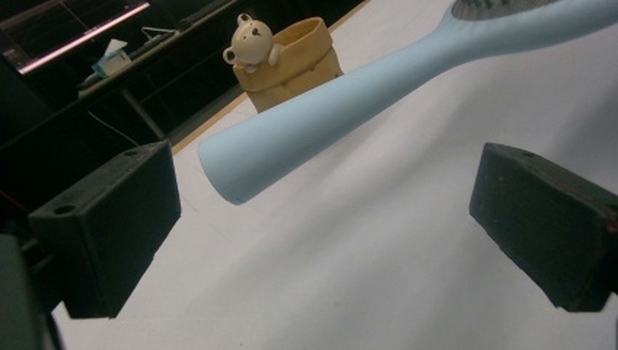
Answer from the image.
Query: The point at (321,285) is how far from the point at (335,188) in centimeters? Answer in JSON.
Result: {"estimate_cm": 7}
Query: Find the depth of the point at (187,43). Report lengths in centimeters. Answer in JSON.
Result: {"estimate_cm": 110}
Query: Need depth of the point at (388,19) from the camera. Report lengths in centimeters. Answer in JSON.
Result: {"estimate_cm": 41}
Query: Who's farther from the camera here, the point at (321,285) or the point at (531,311)? Answer in JSON.
Result: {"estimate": "point at (321,285)"}
